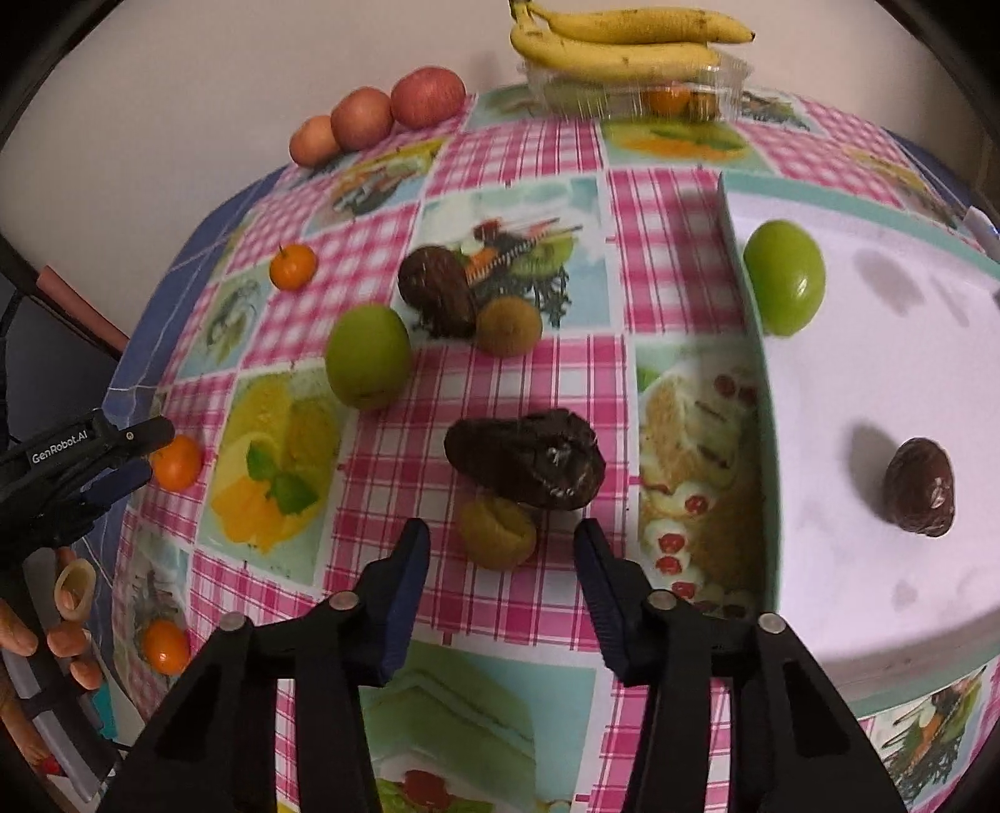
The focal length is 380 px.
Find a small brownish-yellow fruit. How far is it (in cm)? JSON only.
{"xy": [497, 532], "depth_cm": 11.6}
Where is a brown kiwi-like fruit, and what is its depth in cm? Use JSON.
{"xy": [510, 326], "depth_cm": 14.3}
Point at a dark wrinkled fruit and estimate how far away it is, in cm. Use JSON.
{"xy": [525, 463], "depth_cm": 10.7}
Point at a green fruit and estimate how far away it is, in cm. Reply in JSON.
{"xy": [785, 276], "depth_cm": 10.4}
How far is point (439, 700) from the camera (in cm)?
11.6
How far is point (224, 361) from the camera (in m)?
0.235
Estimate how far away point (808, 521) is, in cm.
10.0
